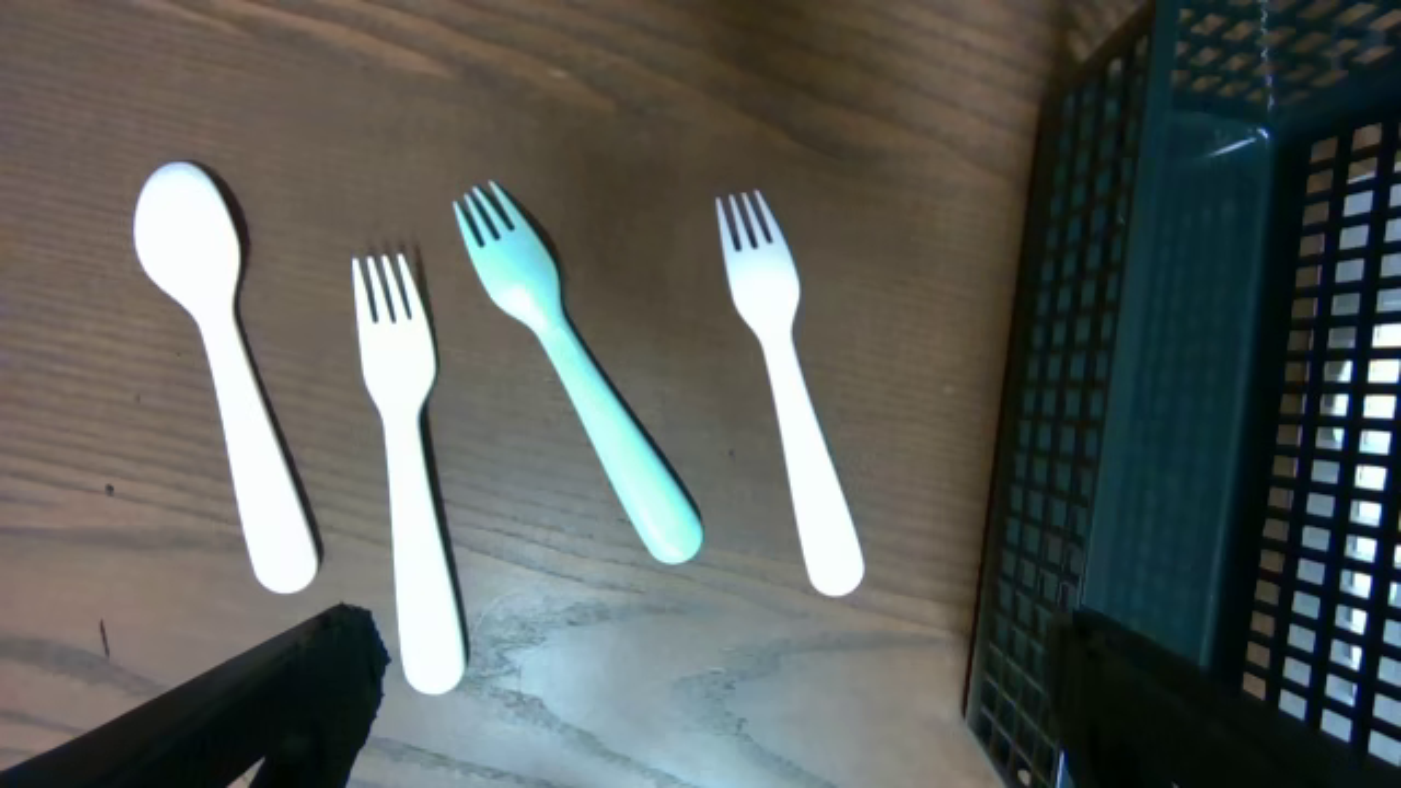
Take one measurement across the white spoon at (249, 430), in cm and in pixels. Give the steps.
True span ≈ 16.1 cm
Opposite edges: (161, 166), (302, 588)
Span in the image = √((302 - 161)² + (588 - 166)²) = 445 px
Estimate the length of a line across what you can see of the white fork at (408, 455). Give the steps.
True span ≈ 16.3 cm
Opposite edges: (386, 257), (435, 692)
Span in the image = √((435 - 386)² + (692 - 257)²) = 438 px
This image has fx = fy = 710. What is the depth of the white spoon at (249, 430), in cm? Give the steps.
Depth = focal length · true span / span in the image = 710 · 16.1 / 445 = 25.7 cm
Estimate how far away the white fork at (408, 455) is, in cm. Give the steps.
Depth = focal length · true span / span in the image = 710 · 16.3 / 438 = 26.4 cm
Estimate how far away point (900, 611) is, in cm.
28.2
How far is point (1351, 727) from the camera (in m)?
0.240
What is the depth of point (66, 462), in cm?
25.4
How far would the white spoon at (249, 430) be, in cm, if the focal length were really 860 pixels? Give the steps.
Depth = focal length · true span / span in the image = 860 · 16.1 / 445 = 31.1 cm
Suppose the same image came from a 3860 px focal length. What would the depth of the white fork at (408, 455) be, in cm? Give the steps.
Depth = focal length · true span / span in the image = 3860 · 16.3 / 438 = 143.6 cm
